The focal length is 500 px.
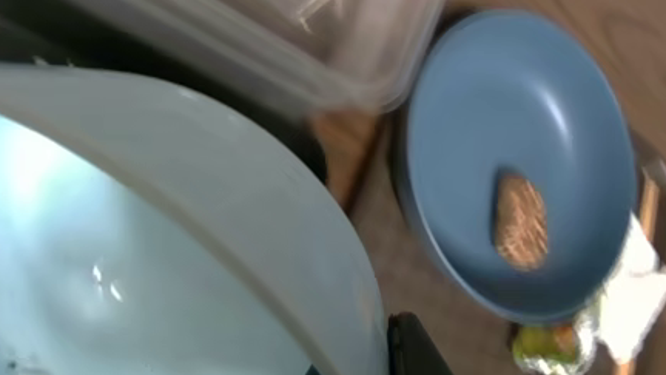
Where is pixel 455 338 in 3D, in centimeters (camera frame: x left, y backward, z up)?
(-8.1, -33.0, -10.0)

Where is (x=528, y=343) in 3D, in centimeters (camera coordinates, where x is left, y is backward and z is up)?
(-13.0, -32.7, -10.4)

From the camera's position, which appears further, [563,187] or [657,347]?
[657,347]

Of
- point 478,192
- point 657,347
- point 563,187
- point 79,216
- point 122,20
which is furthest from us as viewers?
point 657,347

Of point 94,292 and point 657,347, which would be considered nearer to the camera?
point 94,292

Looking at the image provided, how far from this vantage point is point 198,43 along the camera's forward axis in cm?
20.9

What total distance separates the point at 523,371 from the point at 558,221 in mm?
111

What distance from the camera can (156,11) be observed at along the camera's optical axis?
0.644 feet

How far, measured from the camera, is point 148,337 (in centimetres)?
13.0

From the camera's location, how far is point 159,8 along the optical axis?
0.193 metres

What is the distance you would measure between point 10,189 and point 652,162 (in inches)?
19.07

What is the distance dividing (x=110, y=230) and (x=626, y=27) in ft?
1.630

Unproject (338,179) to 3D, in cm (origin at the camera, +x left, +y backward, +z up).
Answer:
(-0.4, -30.5, 0.5)

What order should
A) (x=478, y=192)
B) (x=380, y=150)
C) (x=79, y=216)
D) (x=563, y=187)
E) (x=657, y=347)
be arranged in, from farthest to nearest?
(x=657, y=347) > (x=563, y=187) > (x=478, y=192) > (x=380, y=150) > (x=79, y=216)

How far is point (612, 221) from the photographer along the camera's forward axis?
1.147ft

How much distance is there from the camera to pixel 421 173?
326mm

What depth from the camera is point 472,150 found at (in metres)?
0.347

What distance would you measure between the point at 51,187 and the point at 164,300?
0.037 meters

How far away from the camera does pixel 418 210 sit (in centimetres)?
27.0

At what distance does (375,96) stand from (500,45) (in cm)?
16.6

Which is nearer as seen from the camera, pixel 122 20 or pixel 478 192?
pixel 122 20

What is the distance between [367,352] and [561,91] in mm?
347

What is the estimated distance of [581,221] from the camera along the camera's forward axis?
36.2 centimetres
